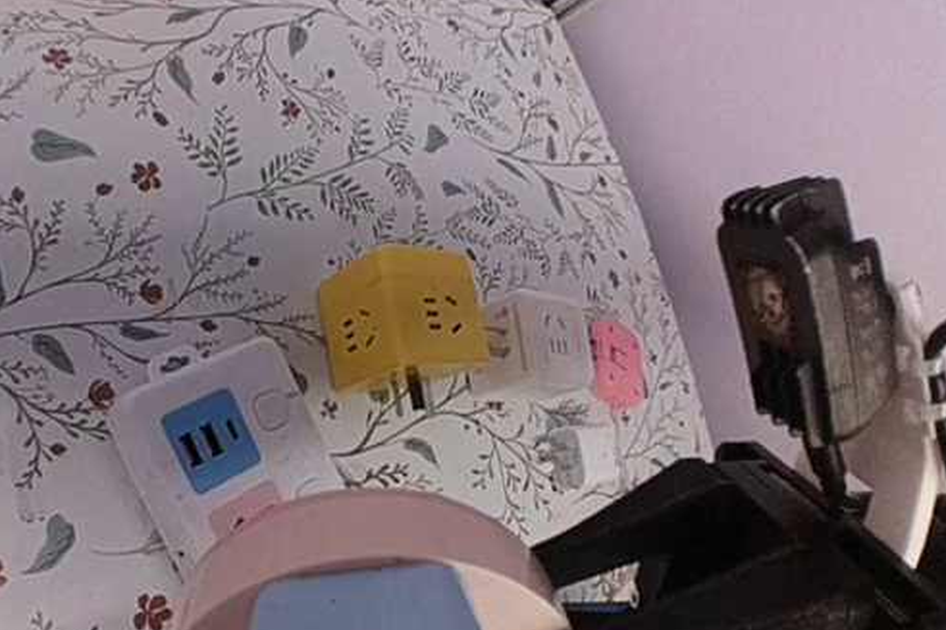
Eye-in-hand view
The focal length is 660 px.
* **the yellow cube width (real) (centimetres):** 7.8
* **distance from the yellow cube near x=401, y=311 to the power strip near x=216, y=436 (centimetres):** 10.0
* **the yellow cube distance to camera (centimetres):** 29.4
